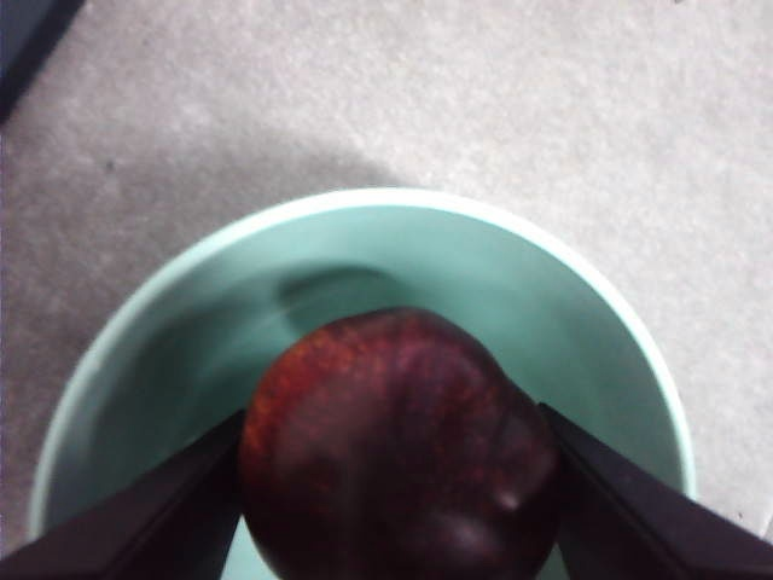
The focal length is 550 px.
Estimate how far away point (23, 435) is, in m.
0.140
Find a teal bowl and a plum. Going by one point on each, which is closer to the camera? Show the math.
Teal bowl: pixel (178, 359), depth ≈ 11.5 cm
Plum: pixel (395, 458), depth ≈ 8.5 cm
Depths: 8.5 < 11.5
Closer to the camera: plum
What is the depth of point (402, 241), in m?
0.115
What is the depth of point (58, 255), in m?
0.143
